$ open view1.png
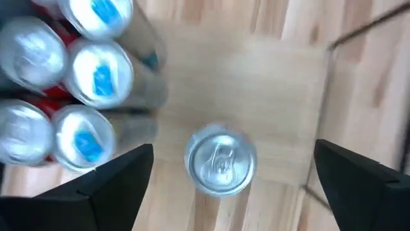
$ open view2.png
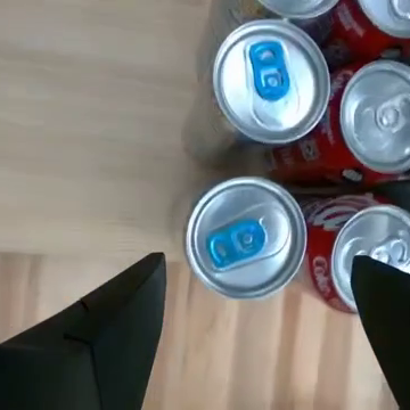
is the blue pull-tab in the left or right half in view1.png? left
